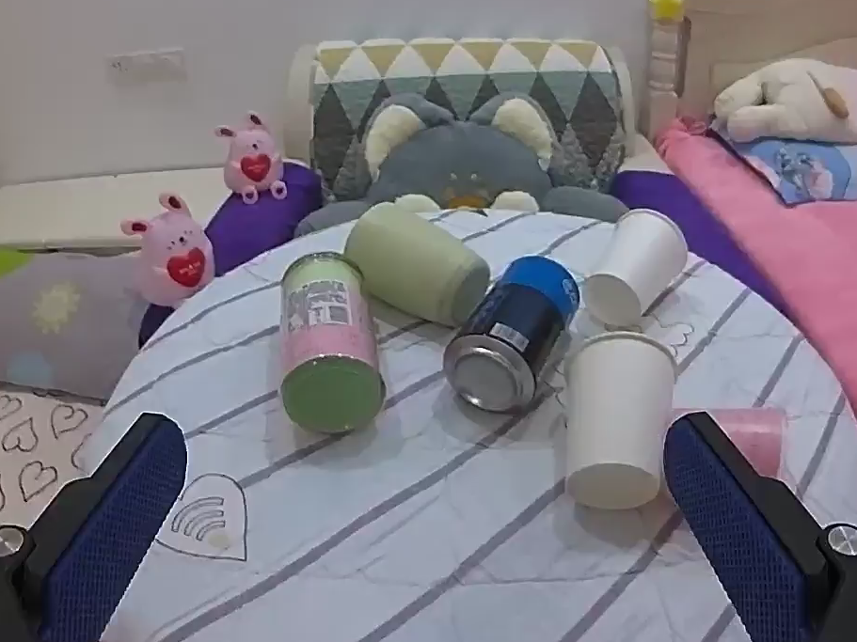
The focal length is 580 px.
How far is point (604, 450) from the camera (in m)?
0.28
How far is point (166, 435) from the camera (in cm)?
10.1
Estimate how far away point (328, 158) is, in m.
1.21
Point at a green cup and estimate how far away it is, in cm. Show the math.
Position in the image: (415, 262)
Opposite edges: (384, 304), (444, 229)
Size in pixels = √((444 - 384)² + (304 - 229)²) = 96 px
Actual size ≈ 7.8 cm
Depth = focal length · actual size / size in pixels = 580 · 7.8 / 96 = 47.1 cm
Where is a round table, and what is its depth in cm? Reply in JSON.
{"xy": [435, 618], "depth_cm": 24.6}
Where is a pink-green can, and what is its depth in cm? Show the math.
Position in the image: (330, 342)
Opposite edges: (280, 344), (377, 344)
Size in pixels = 377 - 280 = 97 px
Actual size ≈ 6.2 cm
Depth = focal length · actual size / size in pixels = 580 · 6.2 / 97 = 37.1 cm
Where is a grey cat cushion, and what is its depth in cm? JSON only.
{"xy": [457, 168], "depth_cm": 107.7}
